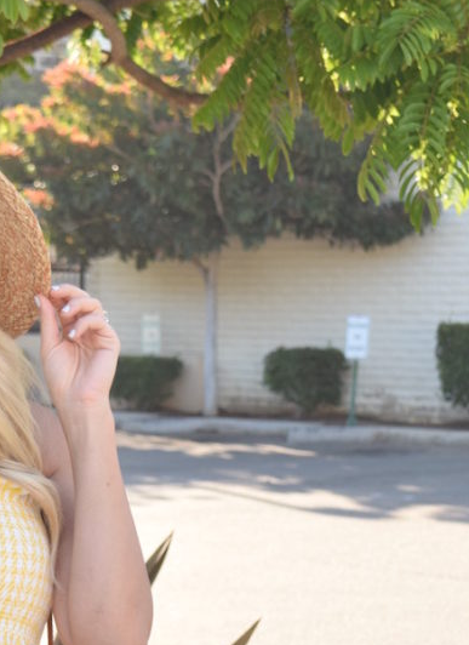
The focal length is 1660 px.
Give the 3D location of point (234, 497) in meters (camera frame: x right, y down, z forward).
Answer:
(0.00, 1.67, 15.87)

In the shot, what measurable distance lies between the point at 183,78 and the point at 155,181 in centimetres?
217

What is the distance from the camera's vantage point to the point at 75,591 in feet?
7.08

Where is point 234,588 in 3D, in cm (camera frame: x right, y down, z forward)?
(0, 176, 1099)

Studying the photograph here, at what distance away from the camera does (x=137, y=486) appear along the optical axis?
1671 cm

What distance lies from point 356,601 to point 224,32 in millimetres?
7114

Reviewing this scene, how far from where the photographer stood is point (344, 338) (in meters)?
26.1

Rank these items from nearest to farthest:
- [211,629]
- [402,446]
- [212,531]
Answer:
[211,629]
[212,531]
[402,446]

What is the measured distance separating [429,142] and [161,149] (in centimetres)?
2114

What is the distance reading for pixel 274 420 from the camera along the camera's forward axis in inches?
1011

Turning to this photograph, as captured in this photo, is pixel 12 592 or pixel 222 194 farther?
pixel 222 194

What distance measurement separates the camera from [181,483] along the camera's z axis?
674 inches

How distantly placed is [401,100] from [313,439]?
19.2 meters

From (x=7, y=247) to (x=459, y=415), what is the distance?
22425mm

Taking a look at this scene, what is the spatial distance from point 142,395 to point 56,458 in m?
25.0

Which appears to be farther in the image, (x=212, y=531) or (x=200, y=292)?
(x=200, y=292)

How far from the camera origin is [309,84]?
3.88 m

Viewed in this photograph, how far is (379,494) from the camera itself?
16109mm

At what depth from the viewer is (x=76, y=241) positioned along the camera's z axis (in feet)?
86.4

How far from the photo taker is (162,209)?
2523 centimetres

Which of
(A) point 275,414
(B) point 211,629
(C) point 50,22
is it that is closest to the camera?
(C) point 50,22

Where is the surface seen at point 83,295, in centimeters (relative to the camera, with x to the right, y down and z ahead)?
(-21, -4, 229)

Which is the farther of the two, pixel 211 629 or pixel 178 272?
pixel 178 272
